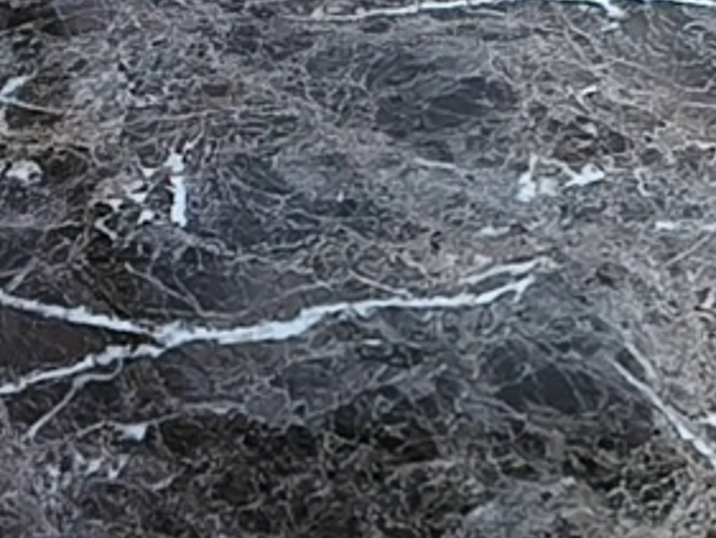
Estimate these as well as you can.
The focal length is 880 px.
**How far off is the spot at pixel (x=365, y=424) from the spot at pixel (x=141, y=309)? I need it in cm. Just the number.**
9.8

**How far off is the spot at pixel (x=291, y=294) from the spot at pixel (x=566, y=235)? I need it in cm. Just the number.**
11.8

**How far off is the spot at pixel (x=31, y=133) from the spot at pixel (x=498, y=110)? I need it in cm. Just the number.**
21.2

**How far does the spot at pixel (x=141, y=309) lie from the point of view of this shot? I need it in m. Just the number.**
0.332

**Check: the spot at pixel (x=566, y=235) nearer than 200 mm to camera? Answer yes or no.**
No

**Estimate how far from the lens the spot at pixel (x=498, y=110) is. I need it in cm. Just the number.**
39.8

